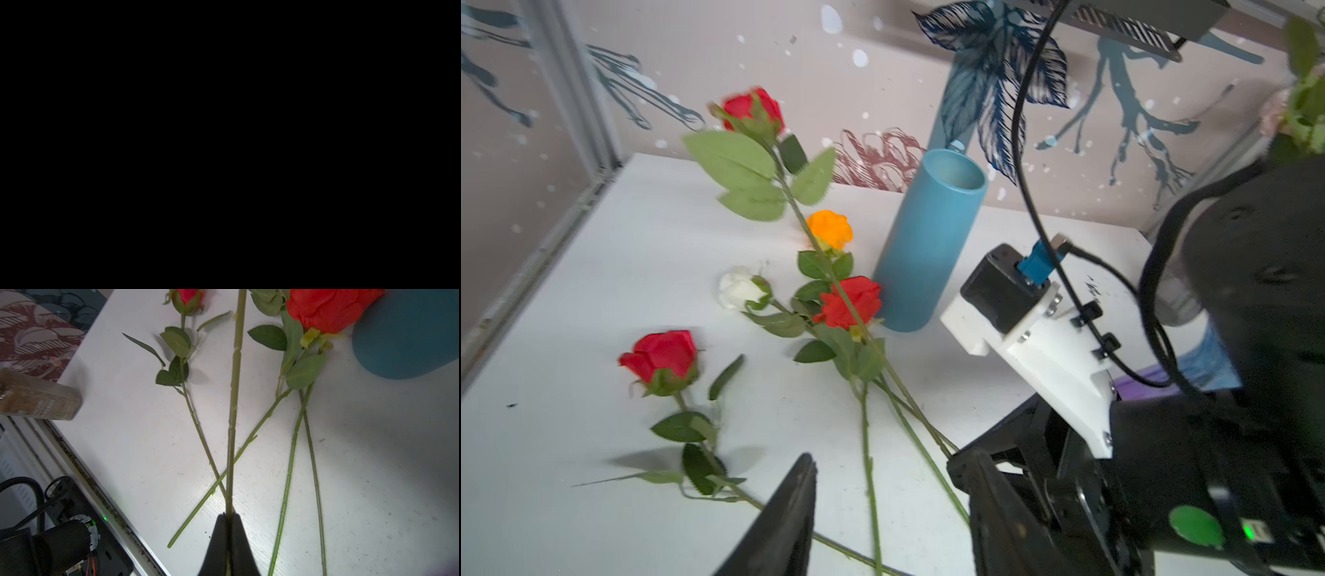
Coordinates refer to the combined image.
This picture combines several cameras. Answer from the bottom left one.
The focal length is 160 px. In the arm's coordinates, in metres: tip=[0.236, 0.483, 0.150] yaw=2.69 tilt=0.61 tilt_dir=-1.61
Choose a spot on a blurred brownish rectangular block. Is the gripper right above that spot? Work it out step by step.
Blurred brownish rectangular block: pixel (39, 398)
Spot straight below the gripper: (252, 477)
Error right in the picture: about -0.316 m
Error up in the picture: about 0.108 m
Picture right, in the arm's axes = (cos(yaw), sin(yaw)) = (cos(2.69), sin(2.69)) = (-0.900, 0.436)
Picture up, in the arm's axes = (-sin(yaw), cos(yaw)) = (-0.436, -0.900)
Move = error right * picture right + error up * picture up = -0.316 * (-0.900, 0.436) + 0.108 * (-0.436, -0.900) = (0.237, -0.235) m
Target = tip + move = (0.236, 0.483) + (0.237, -0.235) = (0.473, 0.248) m
Length of the move = sqrt(0.237^2 + (-0.235)^2) = 0.334 m
Lined up (within 0.02 m)? 0.334 >= 0.02, so no
